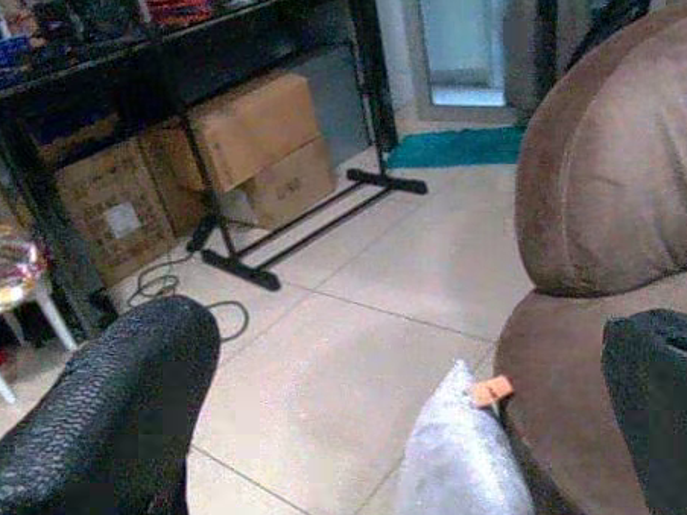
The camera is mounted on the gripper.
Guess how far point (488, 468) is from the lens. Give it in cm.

62.7

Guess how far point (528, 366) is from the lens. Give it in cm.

73.7

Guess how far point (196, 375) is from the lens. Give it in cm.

9.8

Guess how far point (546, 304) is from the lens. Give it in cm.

83.8

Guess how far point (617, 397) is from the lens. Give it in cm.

10.1

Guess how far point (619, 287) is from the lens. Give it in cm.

81.6

